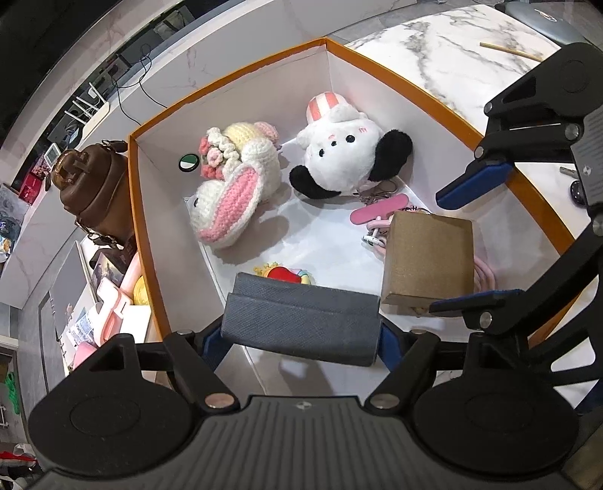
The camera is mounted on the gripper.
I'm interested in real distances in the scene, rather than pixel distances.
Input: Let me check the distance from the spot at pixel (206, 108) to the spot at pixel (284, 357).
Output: roughly 23.0 centimetres
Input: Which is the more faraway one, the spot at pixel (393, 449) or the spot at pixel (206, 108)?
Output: the spot at pixel (206, 108)
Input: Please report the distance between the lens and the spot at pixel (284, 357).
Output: roughly 21.6 centimetres
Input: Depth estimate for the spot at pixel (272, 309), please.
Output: roughly 12.7 centimetres
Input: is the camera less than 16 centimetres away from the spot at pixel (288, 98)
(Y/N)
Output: N
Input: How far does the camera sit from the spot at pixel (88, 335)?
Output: roughly 31.1 centimetres
